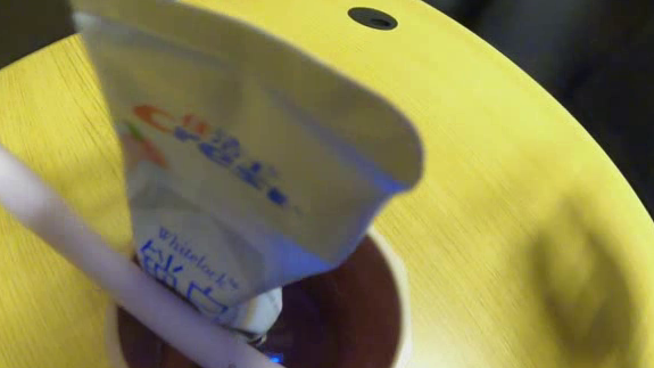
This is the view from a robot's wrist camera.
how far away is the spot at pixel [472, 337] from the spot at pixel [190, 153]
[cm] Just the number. 21
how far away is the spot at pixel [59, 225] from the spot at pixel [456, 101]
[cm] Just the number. 33
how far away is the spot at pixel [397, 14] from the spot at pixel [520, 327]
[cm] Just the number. 39
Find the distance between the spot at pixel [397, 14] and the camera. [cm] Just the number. 40
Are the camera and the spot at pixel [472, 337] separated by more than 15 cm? yes
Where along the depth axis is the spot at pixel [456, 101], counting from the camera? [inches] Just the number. 13
